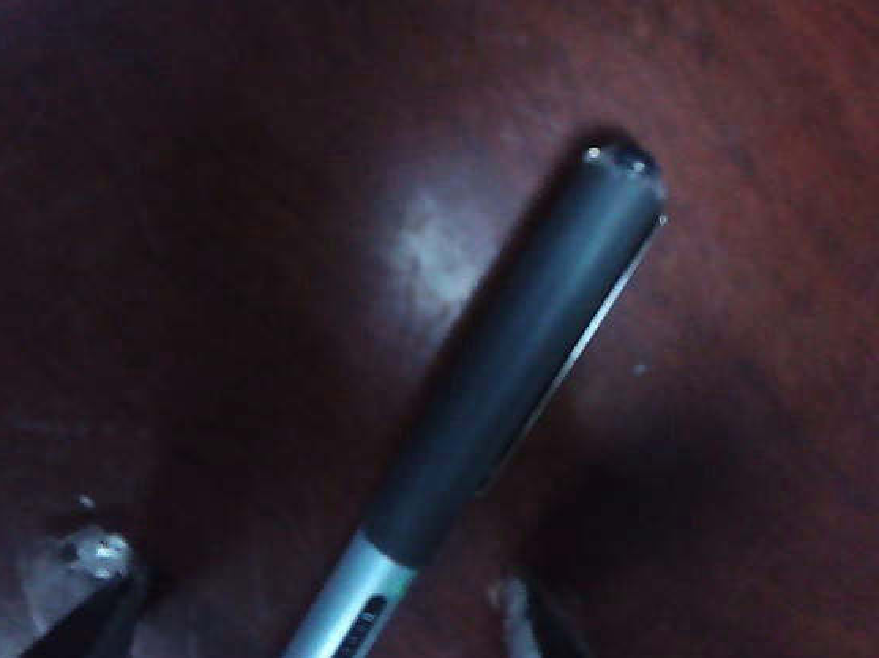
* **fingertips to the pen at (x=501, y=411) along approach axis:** 0.01 m
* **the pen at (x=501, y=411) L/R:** Right
